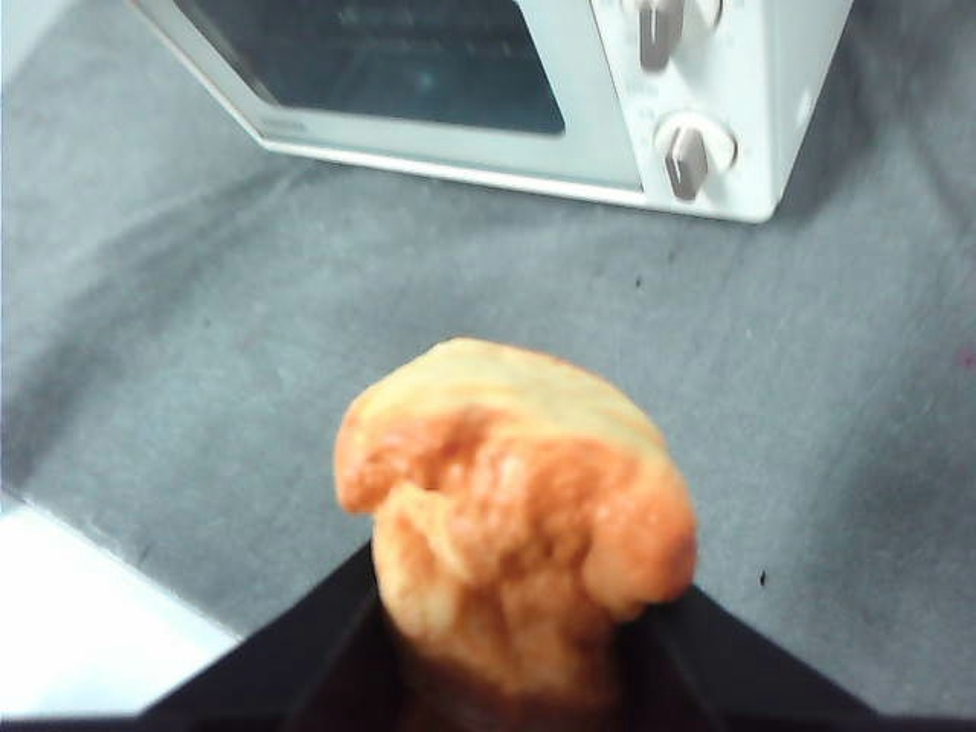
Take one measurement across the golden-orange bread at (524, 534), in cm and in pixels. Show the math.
Physical size ≈ 3.9 cm
Edge pixels: (376, 578), (686, 487)
Size in the image = √((686 − 376)² + (578 − 487)²) = 323 px
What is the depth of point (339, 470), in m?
0.09
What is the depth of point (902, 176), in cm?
35.0
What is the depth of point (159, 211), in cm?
55.7
